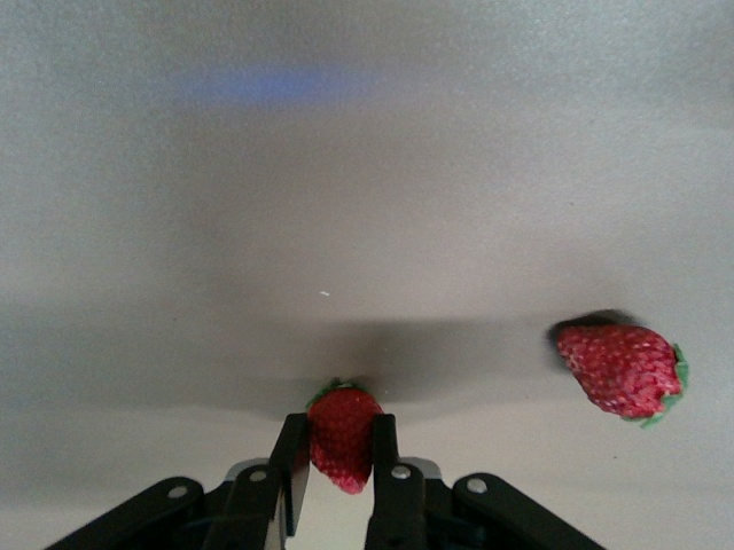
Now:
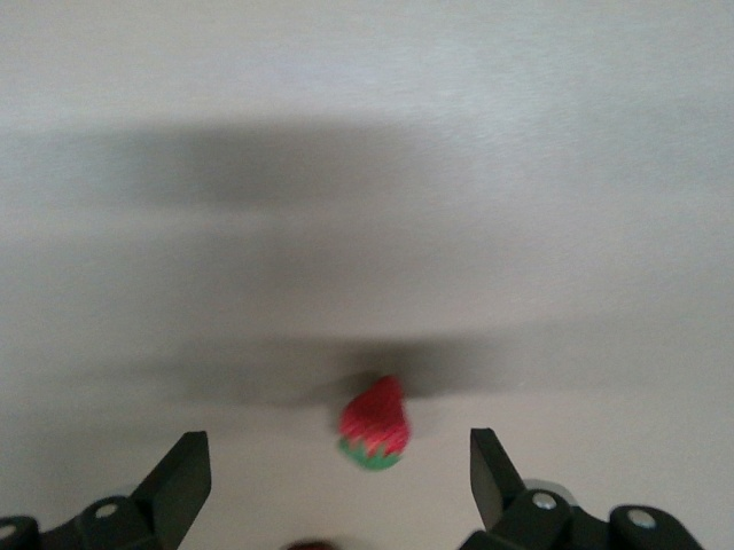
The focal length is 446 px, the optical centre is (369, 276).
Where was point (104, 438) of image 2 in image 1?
[313, 100]
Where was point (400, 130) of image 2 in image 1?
out of view
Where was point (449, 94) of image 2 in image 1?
out of view
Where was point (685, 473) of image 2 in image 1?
out of view
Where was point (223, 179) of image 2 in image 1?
out of view
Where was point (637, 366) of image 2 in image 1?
out of view
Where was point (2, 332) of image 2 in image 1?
out of view
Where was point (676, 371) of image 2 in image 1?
out of view
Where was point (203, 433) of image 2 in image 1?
on the gripper
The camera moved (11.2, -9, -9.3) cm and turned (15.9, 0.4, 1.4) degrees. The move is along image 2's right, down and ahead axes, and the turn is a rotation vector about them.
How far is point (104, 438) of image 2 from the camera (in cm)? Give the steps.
In image 1: (313, 100)
Lens distortion: small
Without the rotation = (313, 100) rotated by (-15.9, -0.4, -1.4) degrees = (311, 233)
Shift in x = 311 - 104 = 207 px
Pixels from centre = 311 - 369 = -58 px
Depth = (focal length * move right - pixels from centre * move ahead) / shift = (446 * 11.2 - (-58) * (-9.3)) / 207 = (4995.2 - 539.4) / 207 = 4455.8 / 207 = 21.5 cm
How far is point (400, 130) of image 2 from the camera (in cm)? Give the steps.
In image 1: out of view, so can't triangulate
Depth: about 16.6 cm
